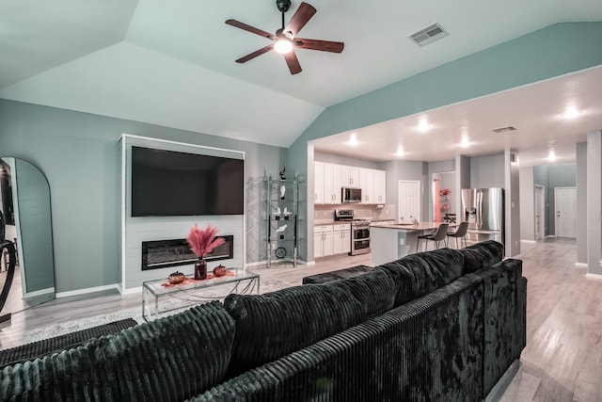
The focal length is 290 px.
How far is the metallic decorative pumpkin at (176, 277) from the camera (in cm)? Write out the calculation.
Edge pixels: (167, 278), (185, 278)
True size ≈ 19.1 cm
Size in pixels = 185 - 167 = 18 px
Depth = focal length × true size / size in pixels = 290 × 19.1 / 18 = 307.7 cm
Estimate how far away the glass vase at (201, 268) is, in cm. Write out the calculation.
Edge pixels: (201, 257), (200, 280)
True size ≈ 25.5 cm
Size in pixels = √((201 - 200)² + (280 - 257)²) = 23 px
Depth = focal length × true size / size in pixels = 290 × 25.5 / 23 = 321.5 cm
